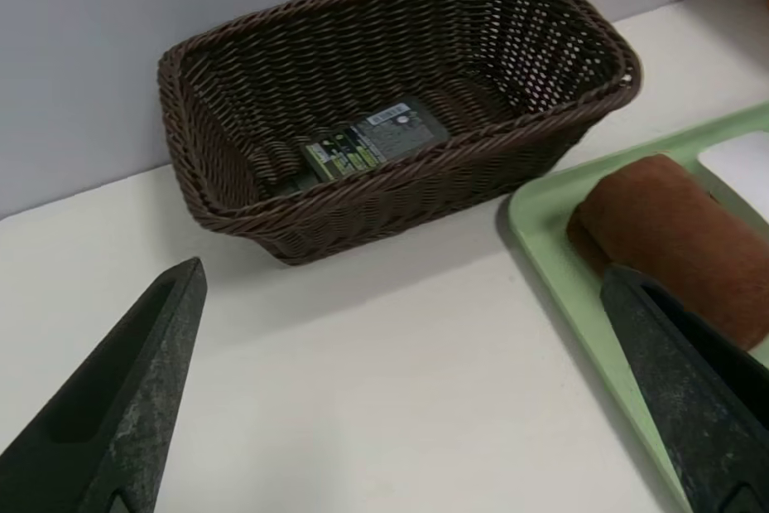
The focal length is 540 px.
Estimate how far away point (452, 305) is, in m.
0.371
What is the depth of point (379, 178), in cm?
31.2
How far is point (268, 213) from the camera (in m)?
0.309
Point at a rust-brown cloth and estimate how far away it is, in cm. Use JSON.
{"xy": [651, 224], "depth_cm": 31.4}
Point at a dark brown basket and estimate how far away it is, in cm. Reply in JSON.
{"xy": [515, 62], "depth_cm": 43.9}
